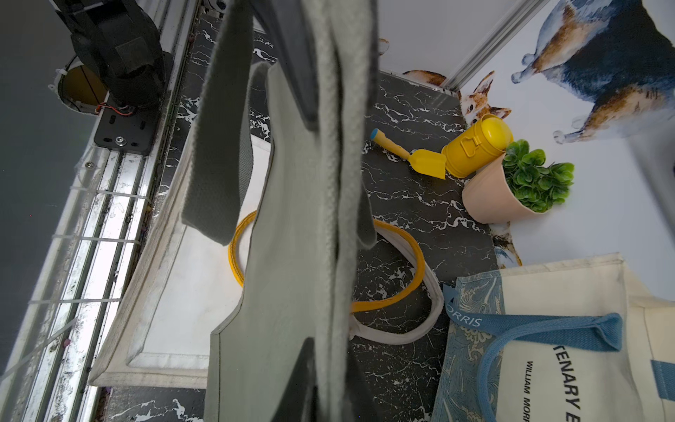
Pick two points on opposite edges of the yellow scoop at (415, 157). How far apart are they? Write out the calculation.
Actual size ≈ 18.3 cm
Endpoints: (374, 141), (445, 169)
Size in pixels = √((445 − 374)² + (169 − 141)²) = 76 px
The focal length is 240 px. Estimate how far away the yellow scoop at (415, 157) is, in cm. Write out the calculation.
Depth = focal length × actual size / size in pixels = 240 × 18.3 / 76 = 57.8 cm
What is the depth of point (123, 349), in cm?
27.3
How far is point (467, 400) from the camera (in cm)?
36.9
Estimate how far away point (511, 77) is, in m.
0.589
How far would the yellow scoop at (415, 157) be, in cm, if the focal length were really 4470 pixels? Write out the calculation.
Depth = focal length × actual size / size in pixels = 4470 × 18.3 / 76 = 1076.3 cm
